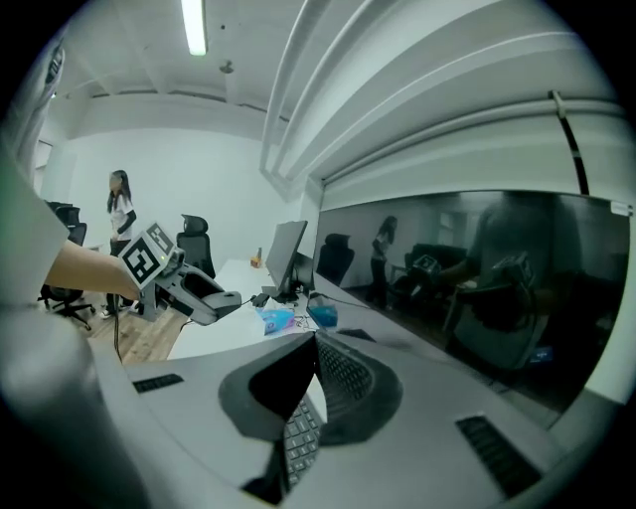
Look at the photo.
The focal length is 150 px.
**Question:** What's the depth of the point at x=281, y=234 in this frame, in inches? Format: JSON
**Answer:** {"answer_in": 36.7}

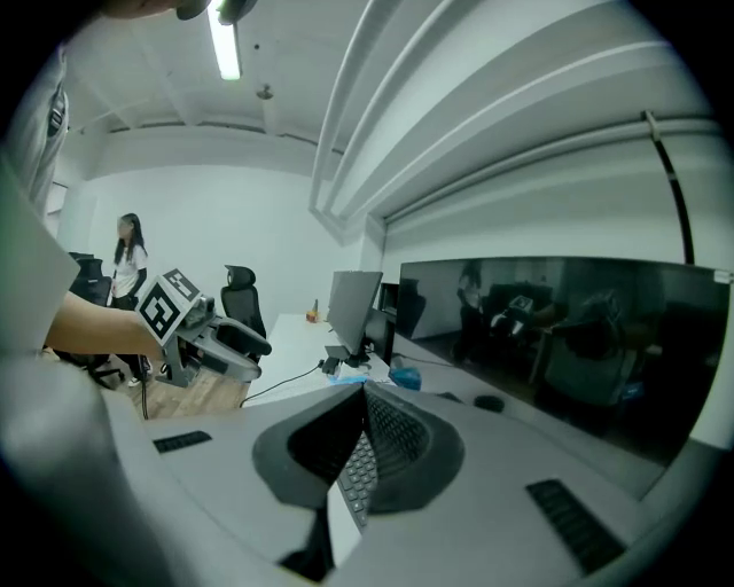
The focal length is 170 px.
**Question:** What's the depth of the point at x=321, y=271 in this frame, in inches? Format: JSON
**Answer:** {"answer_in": 83.8}

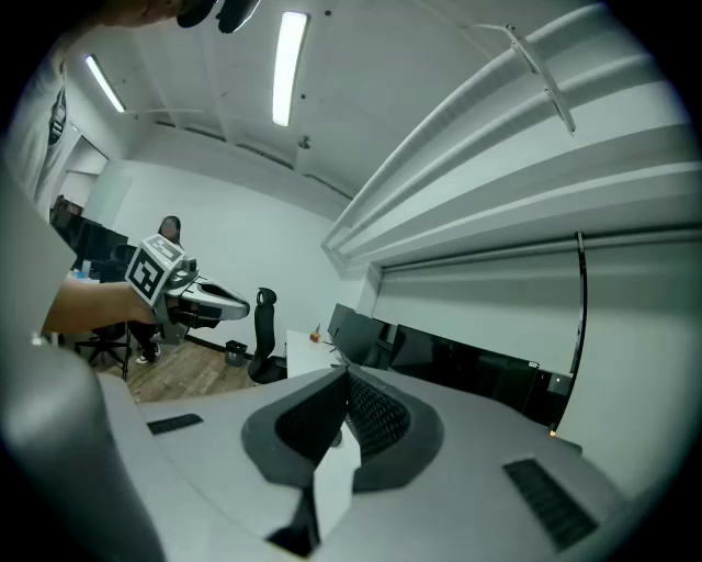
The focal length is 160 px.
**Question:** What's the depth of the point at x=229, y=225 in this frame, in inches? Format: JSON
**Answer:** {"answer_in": 77.4}

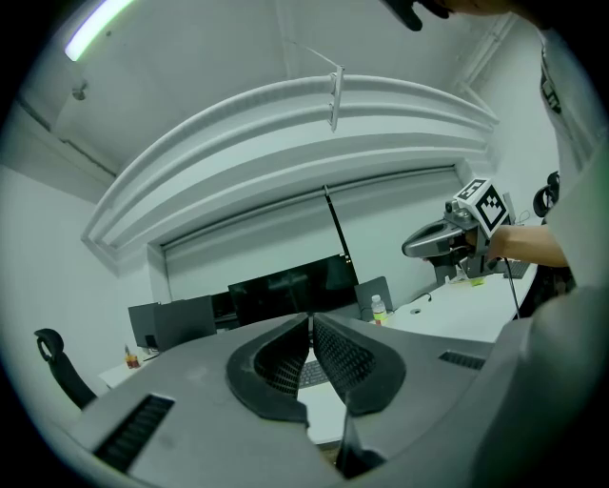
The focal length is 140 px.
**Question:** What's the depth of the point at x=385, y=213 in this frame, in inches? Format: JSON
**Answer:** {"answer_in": 45.1}

